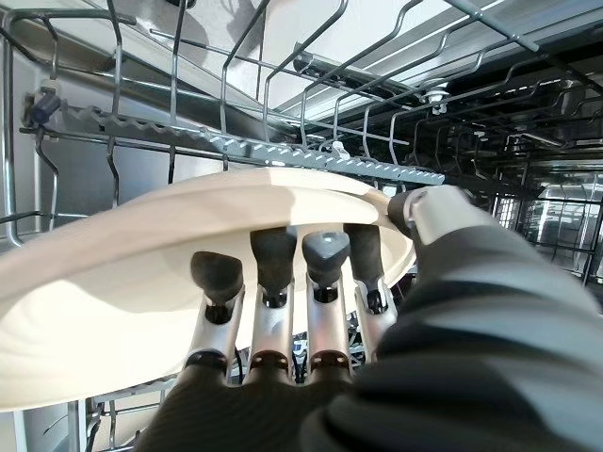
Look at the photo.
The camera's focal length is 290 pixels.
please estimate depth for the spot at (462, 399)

4.7cm

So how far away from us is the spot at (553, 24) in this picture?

19.5cm

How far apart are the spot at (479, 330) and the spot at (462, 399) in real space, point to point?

1.2cm

